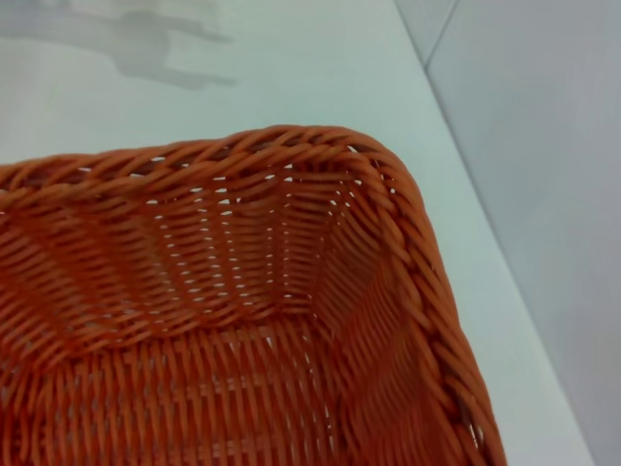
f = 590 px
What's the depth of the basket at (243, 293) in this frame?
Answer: 300 millimetres or so.
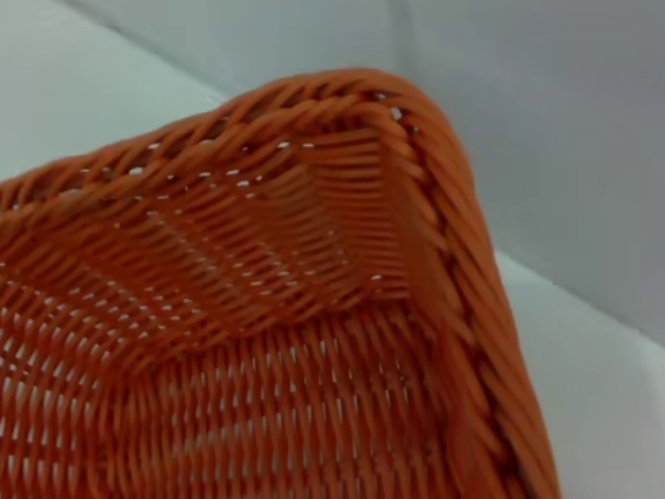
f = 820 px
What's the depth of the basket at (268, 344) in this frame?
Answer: 344 millimetres or so.
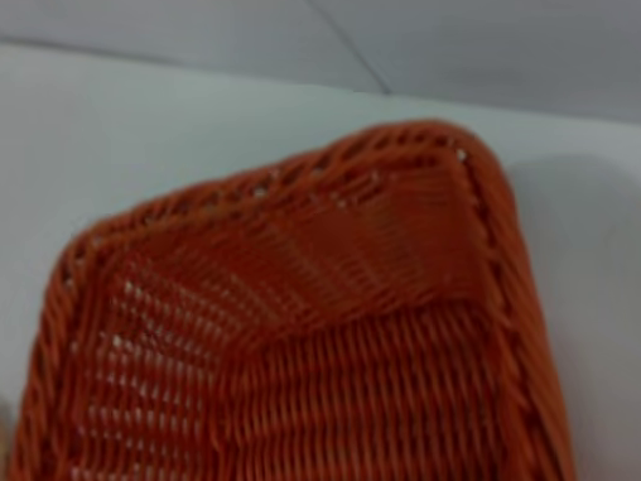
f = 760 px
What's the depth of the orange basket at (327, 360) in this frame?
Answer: 336 millimetres or so.
